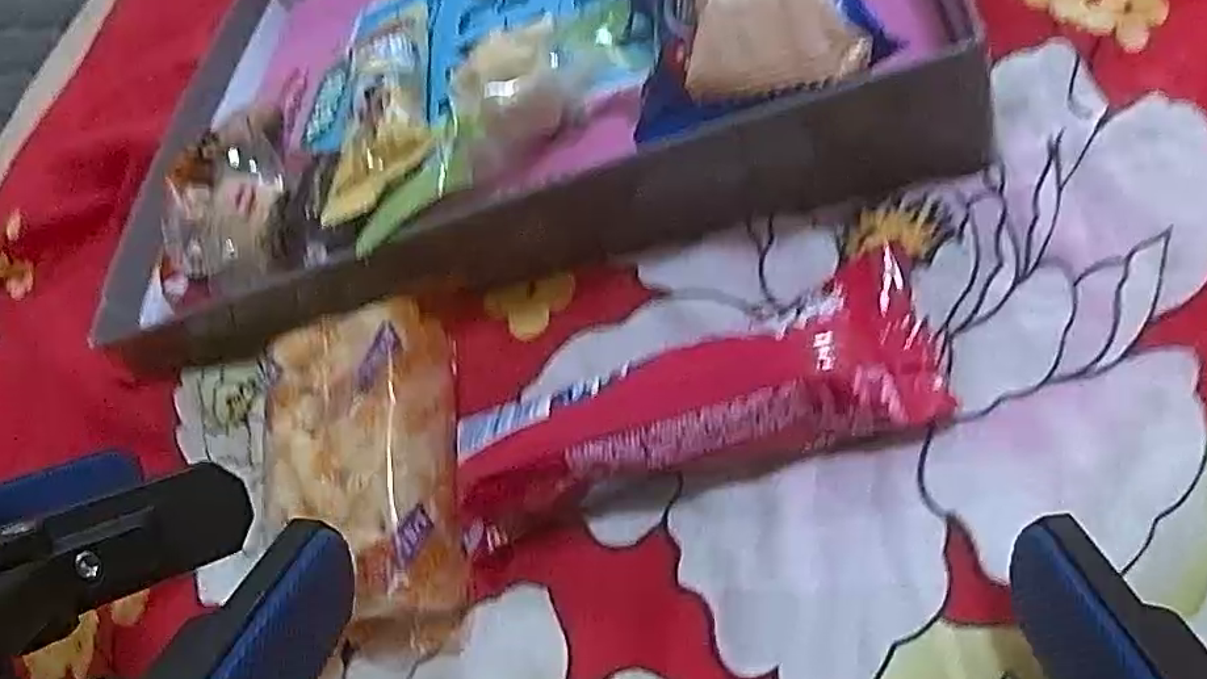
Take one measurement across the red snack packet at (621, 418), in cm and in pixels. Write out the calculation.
Physical span ≈ 10.3 cm
Edges: (457, 468), (927, 328)
Span in pixels = √((927 - 457)² + (468 - 328)²) = 490 px
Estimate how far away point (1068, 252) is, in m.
0.15
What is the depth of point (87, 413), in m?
0.25
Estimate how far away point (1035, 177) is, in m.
0.16
